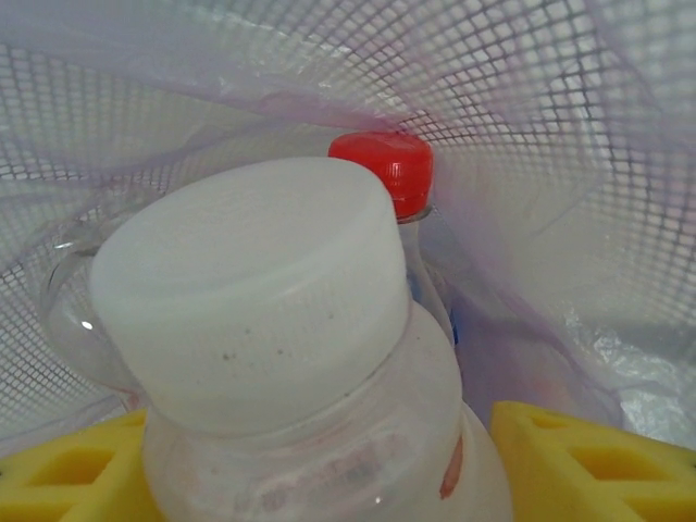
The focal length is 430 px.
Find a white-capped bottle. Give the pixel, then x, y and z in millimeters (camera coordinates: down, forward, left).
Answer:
(251, 315), at (7, 53, 11)

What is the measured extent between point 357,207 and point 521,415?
0.166 feet

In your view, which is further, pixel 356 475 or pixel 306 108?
pixel 306 108

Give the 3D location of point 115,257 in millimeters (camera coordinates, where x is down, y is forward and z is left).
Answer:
(-1, 64, 34)

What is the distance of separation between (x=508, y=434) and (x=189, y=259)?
0.223ft

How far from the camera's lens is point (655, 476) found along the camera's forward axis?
0.064m

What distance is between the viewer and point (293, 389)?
0.059m

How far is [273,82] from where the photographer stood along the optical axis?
97mm

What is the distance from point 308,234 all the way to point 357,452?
0.106 ft

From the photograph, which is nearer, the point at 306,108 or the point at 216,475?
the point at 216,475

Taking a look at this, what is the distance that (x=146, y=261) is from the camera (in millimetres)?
61

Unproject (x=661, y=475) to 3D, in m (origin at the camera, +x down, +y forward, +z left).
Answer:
(0.032, 0.063, -0.047)

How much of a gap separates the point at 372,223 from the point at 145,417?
5.9 cm

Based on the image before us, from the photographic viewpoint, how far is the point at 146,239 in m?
0.066

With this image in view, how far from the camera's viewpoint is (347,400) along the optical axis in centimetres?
6.3

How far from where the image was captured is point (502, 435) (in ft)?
0.281

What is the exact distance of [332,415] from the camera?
62 millimetres
